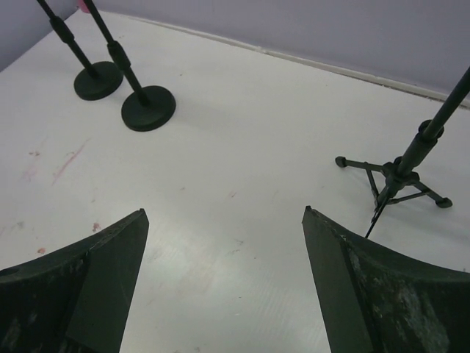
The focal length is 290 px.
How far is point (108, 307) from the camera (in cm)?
10.3
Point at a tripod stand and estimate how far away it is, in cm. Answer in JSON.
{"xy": [399, 173], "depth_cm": 32.3}
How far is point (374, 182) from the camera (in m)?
0.414
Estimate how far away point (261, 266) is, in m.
0.397
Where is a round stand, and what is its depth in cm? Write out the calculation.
Pixel: (141, 118)
Opposite edges: (123, 121), (173, 96)
Size in pixels = sqrt((173 - 123)**2 + (121 - 96)**2) = 56 px
Physical size ~ 10.6 cm
Depth = focal length * physical size / size in pixels = 290 * 10.6 / 56 = 54.9 cm
